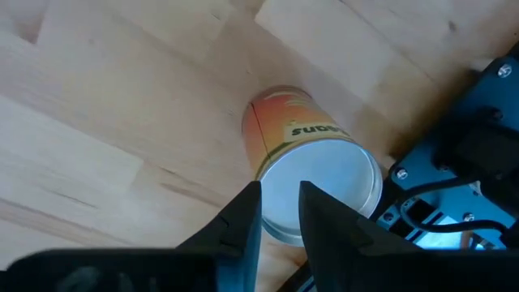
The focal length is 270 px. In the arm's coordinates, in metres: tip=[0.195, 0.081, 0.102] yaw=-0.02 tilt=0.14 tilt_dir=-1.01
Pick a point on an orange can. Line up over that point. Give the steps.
Orange can: pixel (302, 149)
Spot straight below the gripper: (279, 165)
Error right in the image ~ 0.011 m
Error up in the image ~ 0.008 m
Image right, in the arm's axes = (cos(yaw), sin(yaw)) = (cos(-0.02), sin(-0.02)) = (1.000, -0.020)
Image up, in the arm's axes = (-sin(yaw), cos(yaw)) = (0.020, 1.000)
Move = error right * image right + error up * image up = 0.011 * (1.000, -0.020) + 0.008 * (0.020, 1.000) = (0.011, 0.008) m
Target = tip + move = (0.195, 0.081) + (0.011, 0.008) = (0.206, 0.089) m
Distance to move = sqrt(0.011**2 + 0.008**2) = 0.014 m
Lined up to begin with (within 0.02 m)? 0.014 < 0.02, so yes
